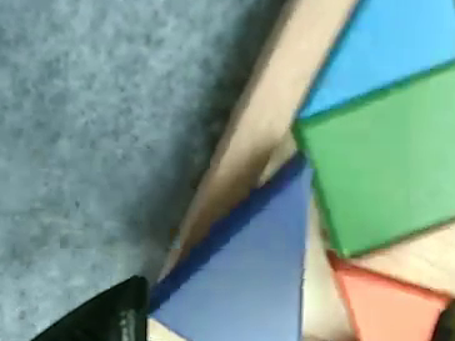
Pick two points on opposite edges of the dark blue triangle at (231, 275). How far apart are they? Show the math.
True size ~ 2.9 cm
Edges: (168, 272), (302, 280)
Size in the image = sqrt((302 - 168)**2 + (280 - 272)**2) = 134 px
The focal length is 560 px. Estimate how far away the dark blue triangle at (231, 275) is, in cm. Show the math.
Depth = focal length * true size / size in the image = 560 * 2.9 / 134 = 12.1 cm
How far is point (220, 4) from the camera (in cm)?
11.3
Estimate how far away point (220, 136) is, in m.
0.125
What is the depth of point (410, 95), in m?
0.114
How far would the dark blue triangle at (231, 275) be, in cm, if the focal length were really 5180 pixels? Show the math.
Depth = focal length * true size / size in the image = 5180 * 2.9 / 134 = 112.1 cm
